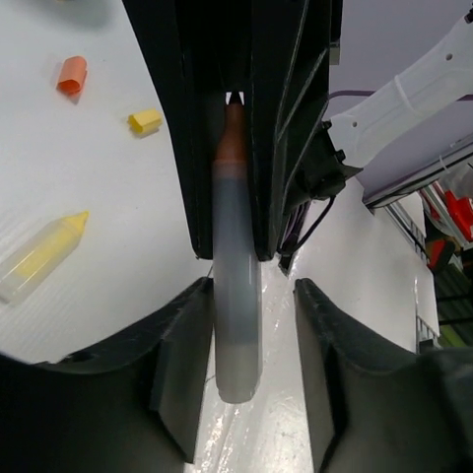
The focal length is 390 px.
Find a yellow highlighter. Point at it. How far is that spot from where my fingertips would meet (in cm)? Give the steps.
Where the fingertips would meet: pixel (253, 284), depth ≈ 14.9 cm
Yellow highlighter: pixel (20, 275), depth ≈ 28.7 cm
Ahead = object depth - fingertip depth = 28.7 - 14.9 = 13.8 cm
Right of the fingertips ≈ -18.1 cm
Down from the fingertips ≈ 0.9 cm
Straight-line distance = √(ahead² + right² + down²) = √(13.8² + (-18.1)² + 0.9²) = 22.8 cm
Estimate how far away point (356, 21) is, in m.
0.68
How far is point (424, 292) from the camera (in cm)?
96.2
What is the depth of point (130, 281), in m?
0.36
